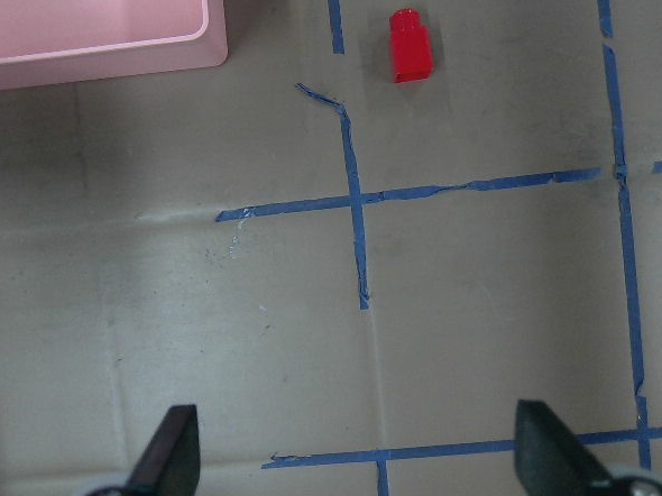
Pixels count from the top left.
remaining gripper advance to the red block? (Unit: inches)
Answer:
12.0
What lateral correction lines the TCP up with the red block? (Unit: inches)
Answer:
right 2.7
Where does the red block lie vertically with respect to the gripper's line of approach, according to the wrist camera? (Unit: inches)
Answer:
up 7.0
